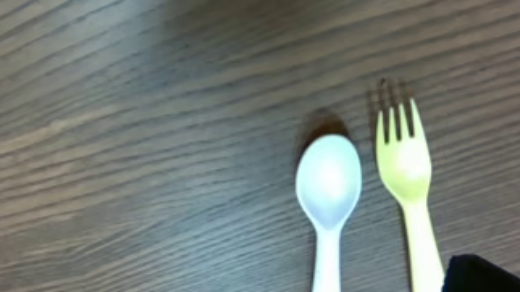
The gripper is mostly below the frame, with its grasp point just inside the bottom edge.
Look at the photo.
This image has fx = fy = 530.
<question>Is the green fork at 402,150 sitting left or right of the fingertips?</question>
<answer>right</answer>
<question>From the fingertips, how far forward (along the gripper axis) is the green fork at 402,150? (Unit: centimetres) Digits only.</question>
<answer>15.2</answer>
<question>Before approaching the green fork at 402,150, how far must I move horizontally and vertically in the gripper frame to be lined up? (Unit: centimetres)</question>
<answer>10.7 to the right, 6.2 down</answer>
